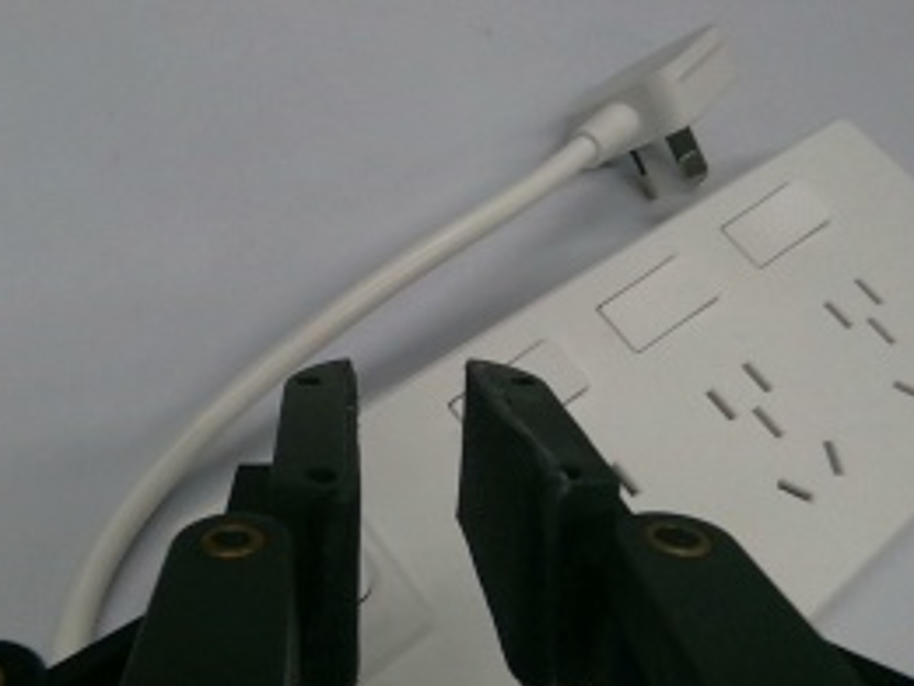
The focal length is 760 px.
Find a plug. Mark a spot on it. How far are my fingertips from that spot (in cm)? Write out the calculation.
Where the fingertips would meet: pixel (426, 463), depth ≈ 11.2 cm
Plug: pixel (670, 85), depth ≈ 18.5 cm
Ahead = object depth - fingertip depth = 18.5 - 11.2 = 7.3 cm
Right of the fingertips ≈ 6.7 cm
Down from the fingertips ≈ -8.9 cm
Straight-line distance = √(ahead² + right² + down²) = √(7.3² + 6.7² + (-8.9)²) = 13.3 cm
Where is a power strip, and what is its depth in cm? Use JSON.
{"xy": [807, 348], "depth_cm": 17.2}
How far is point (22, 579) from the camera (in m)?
0.156
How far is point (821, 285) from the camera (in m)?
0.179
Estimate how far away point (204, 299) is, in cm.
18.6
